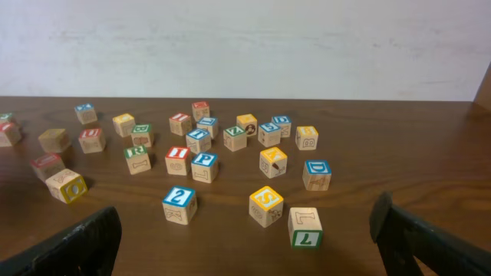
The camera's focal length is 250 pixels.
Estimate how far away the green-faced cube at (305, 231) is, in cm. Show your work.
True size ≈ 4.1 cm
Edges: (305, 208), (305, 248)
Apparent size = 248 − 208 = 40 px
Depth = focal length × true size / apparent size = 250 × 4.1 / 40 = 25.6 cm
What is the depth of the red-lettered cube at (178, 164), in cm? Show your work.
True size ≈ 3.9 cm
Edges: (178, 147), (178, 174)
Apparent size = 174 − 147 = 27 px
Depth = focal length × true size / apparent size = 250 × 3.9 / 27 = 36.1 cm
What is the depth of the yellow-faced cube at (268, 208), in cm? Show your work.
True size ≈ 4.0 cm
Edges: (253, 193), (278, 218)
Apparent size = √((278 − 253)² + (218 − 193)²) = 35 px
Depth = focal length × true size / apparent size = 250 × 4.0 / 35 = 28.6 cm
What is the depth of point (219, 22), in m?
0.526
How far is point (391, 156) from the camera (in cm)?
40.5
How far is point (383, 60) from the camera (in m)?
0.558
